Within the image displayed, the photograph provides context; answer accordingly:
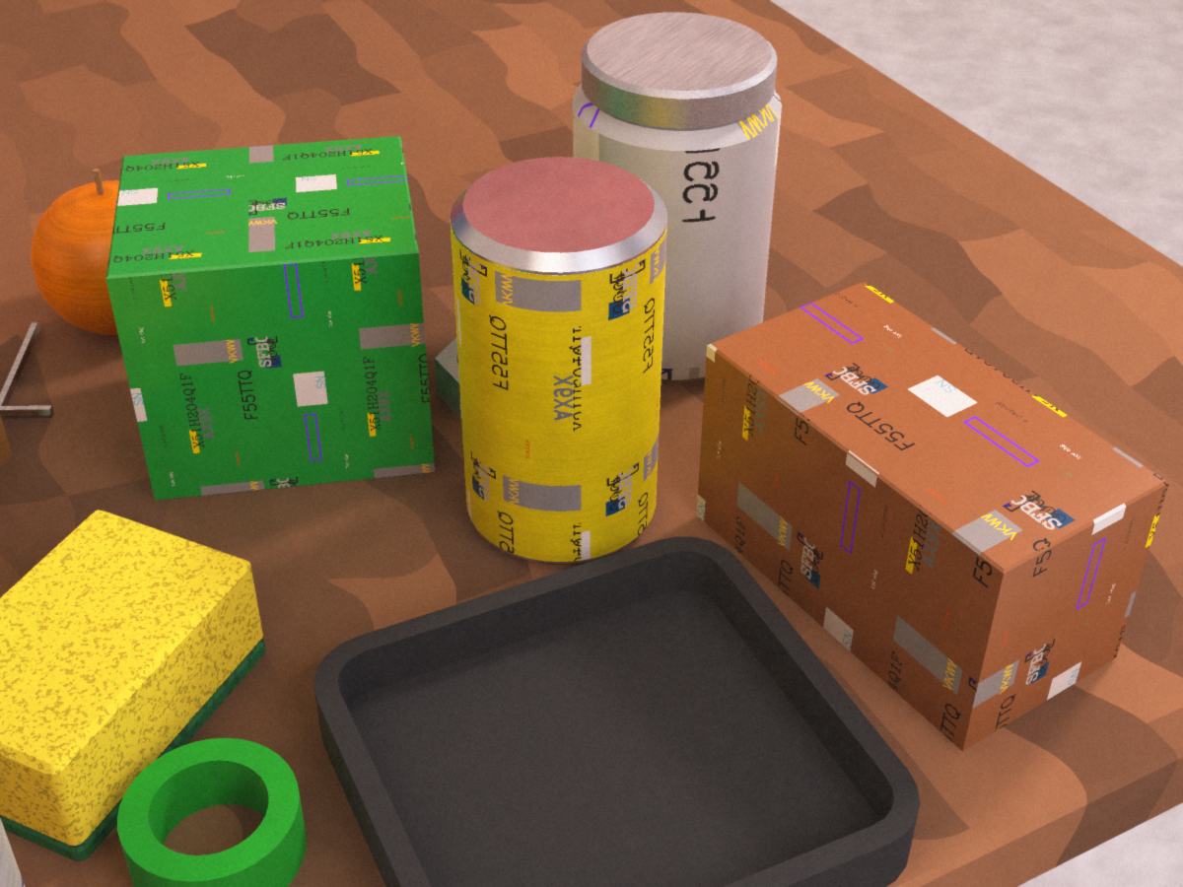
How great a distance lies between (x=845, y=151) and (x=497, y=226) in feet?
1.11

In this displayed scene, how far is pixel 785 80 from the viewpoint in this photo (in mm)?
819

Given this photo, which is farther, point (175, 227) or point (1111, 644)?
point (175, 227)

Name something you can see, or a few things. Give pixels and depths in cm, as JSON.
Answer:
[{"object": "can", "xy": [560, 355], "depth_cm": 46.9}, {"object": "jar", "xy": [698, 157], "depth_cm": 54.2}]

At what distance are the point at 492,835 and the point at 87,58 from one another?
561mm

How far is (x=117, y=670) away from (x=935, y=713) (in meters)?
0.24

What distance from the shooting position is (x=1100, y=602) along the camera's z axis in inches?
18.32

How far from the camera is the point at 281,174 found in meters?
0.55

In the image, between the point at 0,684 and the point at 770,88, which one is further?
the point at 770,88

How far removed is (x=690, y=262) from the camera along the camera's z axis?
568 millimetres

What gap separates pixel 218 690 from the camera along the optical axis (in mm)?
475

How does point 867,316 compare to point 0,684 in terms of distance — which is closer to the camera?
point 0,684

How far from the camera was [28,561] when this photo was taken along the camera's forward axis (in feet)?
1.73

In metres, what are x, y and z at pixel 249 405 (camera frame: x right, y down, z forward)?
(-0.116, -0.013, 0.533)

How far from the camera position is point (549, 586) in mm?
490

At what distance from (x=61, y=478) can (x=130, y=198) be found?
0.10 meters

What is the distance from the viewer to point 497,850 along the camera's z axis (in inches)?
17.04

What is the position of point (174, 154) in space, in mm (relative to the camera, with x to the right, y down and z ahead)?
(-148, -103, 557)
